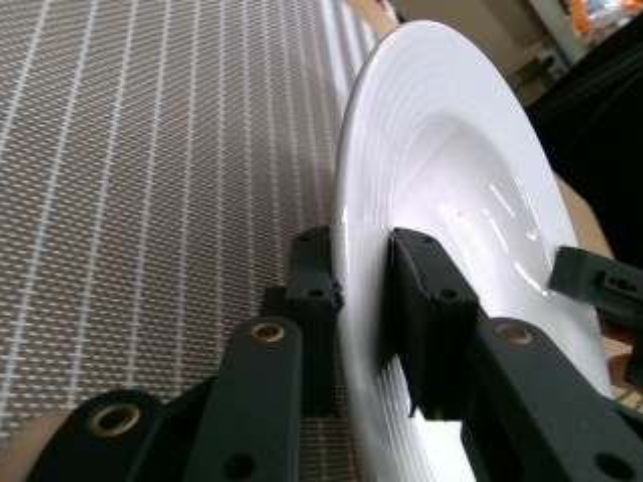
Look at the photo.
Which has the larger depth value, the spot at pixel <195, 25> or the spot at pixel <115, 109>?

The spot at pixel <195, 25>

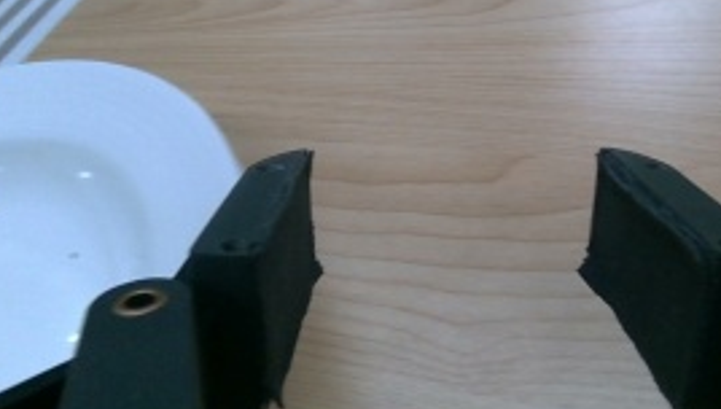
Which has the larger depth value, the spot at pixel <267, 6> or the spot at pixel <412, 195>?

The spot at pixel <267, 6>

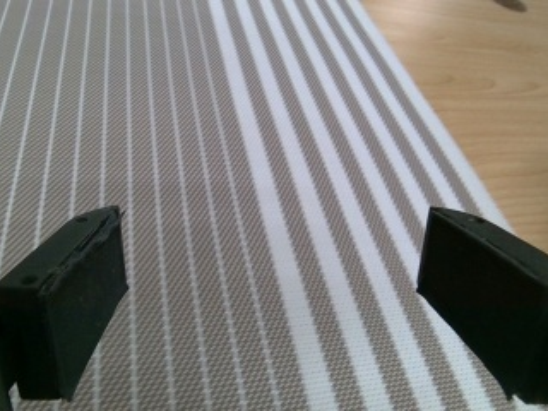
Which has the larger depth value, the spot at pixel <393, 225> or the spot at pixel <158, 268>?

The spot at pixel <393, 225>

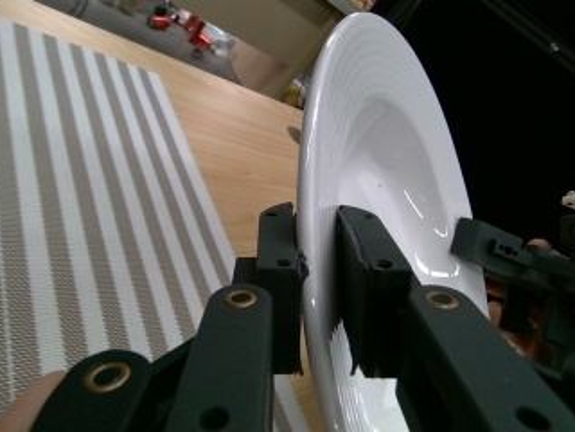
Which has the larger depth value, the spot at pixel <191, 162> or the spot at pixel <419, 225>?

The spot at pixel <191, 162>

